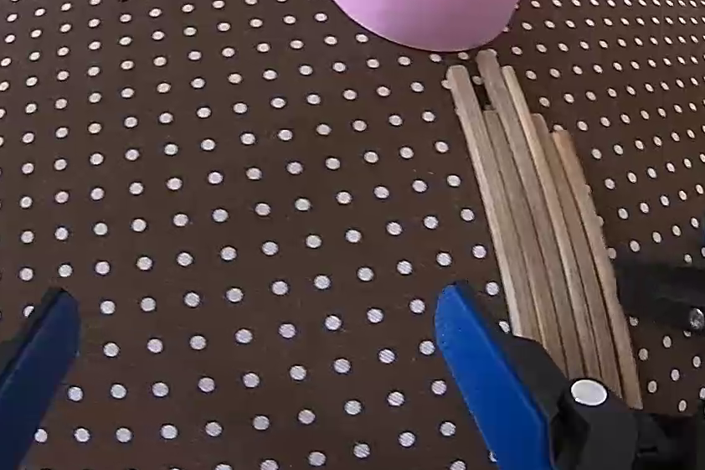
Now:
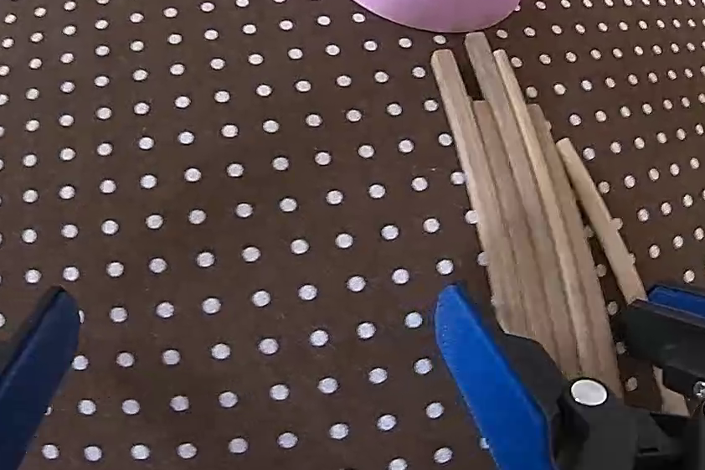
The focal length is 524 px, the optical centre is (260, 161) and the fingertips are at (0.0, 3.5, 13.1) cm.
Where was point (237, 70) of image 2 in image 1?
[253, 85]
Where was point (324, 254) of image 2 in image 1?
[336, 247]
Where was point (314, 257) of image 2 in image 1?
[327, 251]
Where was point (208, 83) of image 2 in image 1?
[226, 96]
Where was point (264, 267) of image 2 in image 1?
[281, 260]
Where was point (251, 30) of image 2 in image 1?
[265, 49]
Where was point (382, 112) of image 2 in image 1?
[385, 123]
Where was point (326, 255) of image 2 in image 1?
[338, 249]
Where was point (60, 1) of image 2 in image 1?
[84, 18]
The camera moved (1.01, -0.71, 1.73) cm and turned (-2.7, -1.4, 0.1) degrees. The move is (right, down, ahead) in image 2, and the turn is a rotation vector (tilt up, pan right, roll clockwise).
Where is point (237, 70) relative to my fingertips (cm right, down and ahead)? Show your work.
Match in image 1: (253, 85)
Lens distortion: small
With the camera's turn undone = (253, 85) rotated by (2.7, 1.4, -0.1) degrees = (266, 60)
Shift in x = 266 − 237 = 29 px
Pixels from centre = 266 − 260 = 6 px
Depth = (focal length × move right − pixels from centre × move ahead) / shift = (524 × 1.01 − 6 × 1.73) / 29 = (529.24 − 10.38) / 29 = 518.86 / 29 = 17.9 cm
Right of the camera = (x − centre x) × depth / focal length = (237 − 260) × 17.9 / 524 = -0.8 cm
Down from the camera = (y − centre y) × depth / focal length = (70 − 161) × 17.9 / 524 = -3.1 cm
Offset = (right, down, depth) − fingertips = (-0.8, -3.1, 17.9) − (0.0, 3.5, 13.1) = (-0.8, -6.6, 4.8) cm
Between the fingers? no
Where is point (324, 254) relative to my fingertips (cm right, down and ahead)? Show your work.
Match in image 1: (336, 247)
Lens distortion: small
With the camera's turn undone = (336, 247) rotated by (2.7, 1.4, -0.1) degrees = (349, 222)
Shift in y = 222 − 254 = -32 px
Pixels from centre = 222 − 161 = 61 px
Depth = (focal length × move down − pixels from centre × move ahead) / shift = (524 × (-0.71) − 61 × 1.73) / (-32) = (-372.04 − 105.53) / (-32) = -477.57 / (-32) = 14.9 cm
Right of the camera = (x − centre x) × depth / focal length = (324 − 260) × 14.9 / 524 = 1.8 cm
Down from the camera = (y − centre y) × depth / focal length = (254 − 161) × 14.9 / 524 = 2.6 cm
Offset = (right, down, depth) − fingertips = (1.8, 2.6, 14.9) − (0.0, 3.5, 13.1) = (1.8, -0.9, 1.8) cm
Between the fingers? no
